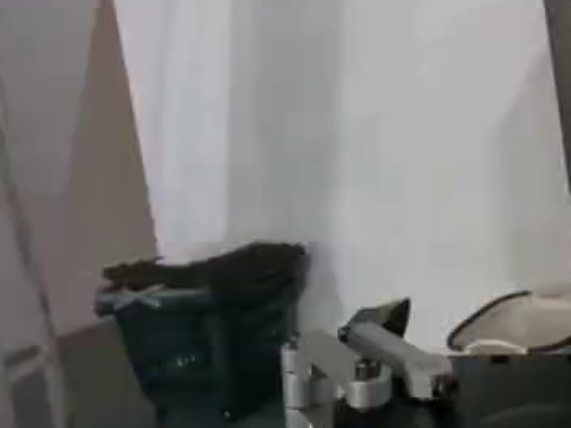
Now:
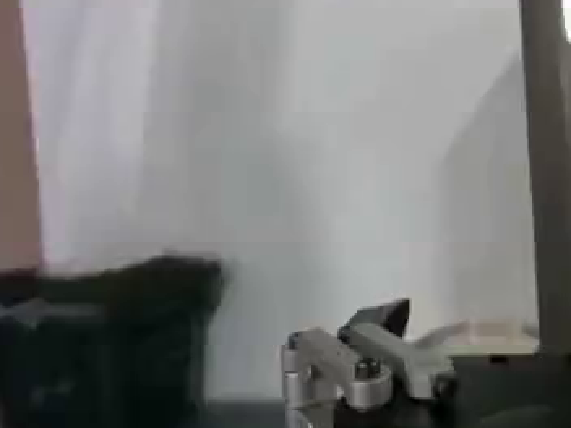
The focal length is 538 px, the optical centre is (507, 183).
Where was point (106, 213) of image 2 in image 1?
[204, 209]
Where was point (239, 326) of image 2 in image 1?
[324, 303]
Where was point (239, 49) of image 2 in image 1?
[302, 51]
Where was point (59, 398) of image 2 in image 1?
[183, 366]
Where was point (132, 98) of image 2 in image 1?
[216, 104]
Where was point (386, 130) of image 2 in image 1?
[440, 113]
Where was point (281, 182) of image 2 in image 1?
[349, 170]
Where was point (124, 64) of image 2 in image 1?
[206, 75]
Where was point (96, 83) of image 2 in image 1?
[185, 94]
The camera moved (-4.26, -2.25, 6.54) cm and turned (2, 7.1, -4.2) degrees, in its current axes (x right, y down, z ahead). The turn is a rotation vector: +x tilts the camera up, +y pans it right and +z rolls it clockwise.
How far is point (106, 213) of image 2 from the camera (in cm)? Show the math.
Same point in image 1: (204, 209)
Lens distortion: small
Corrected for the turn = (204, 209) rotated by (-2, -7.1, 4.2) degrees = (107, 204)
Shift in y = 204 − 213 = -9 px, too small to triangulate
Depth ≈ 156.6 cm
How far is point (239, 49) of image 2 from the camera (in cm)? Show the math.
Same point in image 1: (302, 51)
Lens distortion: small
Corrected for the turn = (302, 51) rotated by (-2, -7.1, 4.2) degrees = (234, 46)
Shift in x = 234 − 239 = -5 px, too small to triangulate
Depth ≈ 148.1 cm
